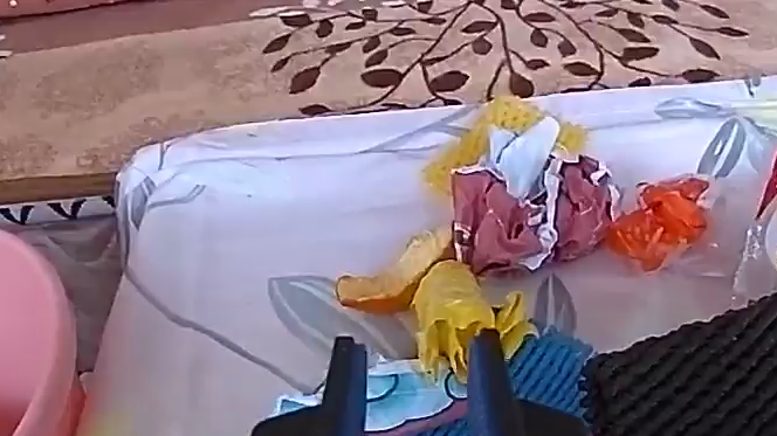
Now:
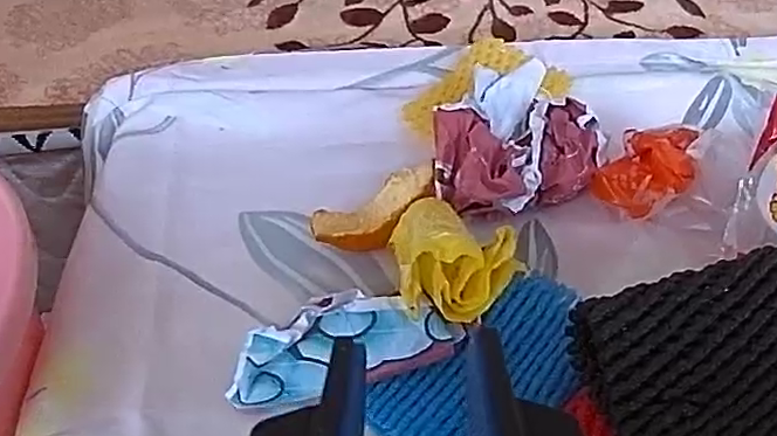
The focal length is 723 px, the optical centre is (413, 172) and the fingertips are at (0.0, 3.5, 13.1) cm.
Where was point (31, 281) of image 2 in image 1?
[70, 346]
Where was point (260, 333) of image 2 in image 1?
[289, 398]
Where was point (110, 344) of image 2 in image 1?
[147, 408]
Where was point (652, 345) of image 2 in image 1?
[661, 397]
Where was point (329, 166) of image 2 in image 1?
[353, 230]
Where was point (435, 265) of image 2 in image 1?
[450, 331]
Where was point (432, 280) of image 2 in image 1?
[448, 344]
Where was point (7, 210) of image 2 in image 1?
[44, 281]
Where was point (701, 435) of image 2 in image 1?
out of view
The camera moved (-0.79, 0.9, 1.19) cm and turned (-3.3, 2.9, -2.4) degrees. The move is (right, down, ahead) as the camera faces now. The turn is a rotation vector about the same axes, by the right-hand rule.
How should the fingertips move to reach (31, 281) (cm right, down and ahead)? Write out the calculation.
Match in image 1: (70, 346)
Lens distortion: too large to triangulate
Estimated depth: about 22.2 cm
Right of the camera: about -13.2 cm
Down from the camera: about 3.8 cm
From the fingertips = (right, down, depth) - fingertips = (-13.2, 3.8, 22.2) - (0.0, 3.5, 13.1) = (-13.2, 0.3, 9.1) cm
Is that point where the fingertips would close? no
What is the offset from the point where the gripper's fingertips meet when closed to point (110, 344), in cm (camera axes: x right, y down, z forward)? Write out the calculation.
Match in image 1: (147, 408)
Lens distortion: too large to triangulate
Estimated depth: about 23.8 cm
Right of the camera: about -10.9 cm
Down from the camera: about 6.2 cm
From the fingertips = (right, down, depth) - fingertips = (-10.9, 6.2, 23.8) - (0.0, 3.5, 13.1) = (-10.9, 2.7, 10.7) cm
Is that point where the fingertips would close? no
